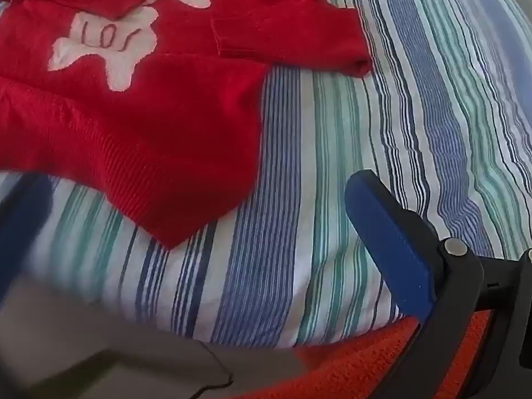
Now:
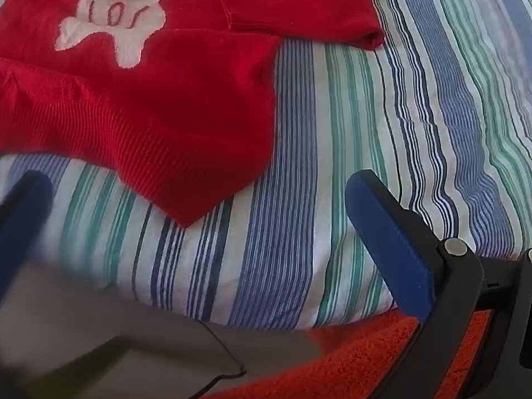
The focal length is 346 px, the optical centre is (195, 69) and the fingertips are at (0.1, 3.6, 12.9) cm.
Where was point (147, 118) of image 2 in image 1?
[136, 142]
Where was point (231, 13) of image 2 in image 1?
[221, 39]
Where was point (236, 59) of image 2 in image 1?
[225, 85]
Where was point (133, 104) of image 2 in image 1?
[122, 127]
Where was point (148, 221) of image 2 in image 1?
[134, 241]
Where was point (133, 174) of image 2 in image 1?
[120, 196]
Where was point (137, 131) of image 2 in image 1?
[125, 154]
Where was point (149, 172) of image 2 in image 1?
[135, 195]
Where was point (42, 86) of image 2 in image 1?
[34, 106]
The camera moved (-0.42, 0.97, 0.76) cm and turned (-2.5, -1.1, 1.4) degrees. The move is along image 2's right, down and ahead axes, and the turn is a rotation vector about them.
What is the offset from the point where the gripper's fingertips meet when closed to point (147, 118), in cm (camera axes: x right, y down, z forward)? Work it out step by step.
Match in image 1: (136, 142)
Lens distortion: too large to triangulate
Depth by eye ≈ 26.7 cm
Right of the camera = (x − centre x) × depth ÷ focal length = (147 − 195) × 26.7 ÷ 346 = -3.7 cm
Down from the camera = (y − centre y) × depth ÷ focal length = (118 − 69) × 26.7 ÷ 346 = 3.8 cm
Offset = (right, down, depth) − fingertips = (-3.7, 3.8, 26.7) − (0.1, 3.6, 12.9) = (-3.8, 0.2, 13.8) cm
Would closing now pinch that exact spot? no
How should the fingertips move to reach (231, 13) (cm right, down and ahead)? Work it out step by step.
Match in image 1: (221, 39)
Lens distortion: small
Without the rotation = (221, 39) rotated by (2.5, 1.1, -1.4) degrees = (227, 23)
Parallax in y = 23 − 13 = 10 px
Pixels from centre = 23 − 69 = -46 px
Depth = (focal length × move down − pixels from centre × move ahead) ÷ parallax = (346 × 0.97 − (-46) × 0.76) ÷ 10 = (335.62 − (-34.96)) ÷ 10 = 370.58 ÷ 10 = 37.1 cm
Right of the camera = (x − centre x) × depth ÷ focal length = (231 − 195) × 37.1 ÷ 346 = 3.9 cm
Down from the camera = (y − centre y) × depth ÷ focal length = (13 − 69) × 37.1 ÷ 346 = -6.0 cm
Offset = (right, down, depth) − fingertips = (3.9, -6.0, 37.1) − (0.1, 3.6, 12.9) = (3.8, -9.6, 24.2) cm
Would closing now pinch that exact spot? no
